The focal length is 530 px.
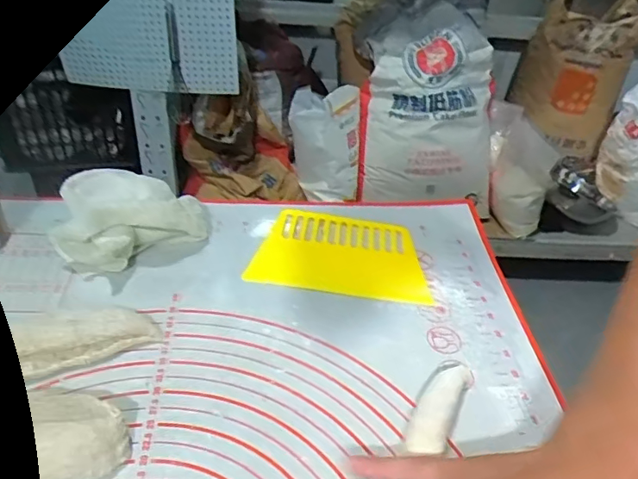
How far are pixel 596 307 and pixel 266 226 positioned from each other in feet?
5.64

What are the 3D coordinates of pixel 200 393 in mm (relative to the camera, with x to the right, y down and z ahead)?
(-83, 108, 374)

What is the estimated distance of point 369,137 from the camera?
4.592 ft

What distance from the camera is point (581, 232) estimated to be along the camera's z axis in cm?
157.1

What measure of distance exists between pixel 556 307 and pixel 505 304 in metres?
1.59

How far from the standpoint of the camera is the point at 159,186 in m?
0.46

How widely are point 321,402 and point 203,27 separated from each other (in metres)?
1.00

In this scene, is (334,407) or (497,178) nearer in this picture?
(334,407)

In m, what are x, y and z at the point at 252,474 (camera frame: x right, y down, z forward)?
(-0.041, 0.145, 0.330)

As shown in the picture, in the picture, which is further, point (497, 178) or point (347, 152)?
point (497, 178)

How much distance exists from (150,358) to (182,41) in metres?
0.95

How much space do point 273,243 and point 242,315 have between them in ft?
0.30

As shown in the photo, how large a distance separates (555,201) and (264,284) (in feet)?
4.48

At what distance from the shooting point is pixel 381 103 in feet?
4.65

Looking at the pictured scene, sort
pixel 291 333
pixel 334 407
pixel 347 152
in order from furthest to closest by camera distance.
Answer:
1. pixel 347 152
2. pixel 291 333
3. pixel 334 407

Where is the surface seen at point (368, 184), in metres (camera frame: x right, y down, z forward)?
(0.134, -0.148, 1.445)

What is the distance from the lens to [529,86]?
1.57 metres

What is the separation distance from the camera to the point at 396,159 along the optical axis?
1406 mm

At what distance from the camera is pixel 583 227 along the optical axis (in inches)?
61.99

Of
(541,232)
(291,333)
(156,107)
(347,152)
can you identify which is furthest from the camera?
(541,232)

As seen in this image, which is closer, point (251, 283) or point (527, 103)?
point (251, 283)

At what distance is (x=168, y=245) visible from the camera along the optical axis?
0.48 meters

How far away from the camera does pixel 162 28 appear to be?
3.728ft
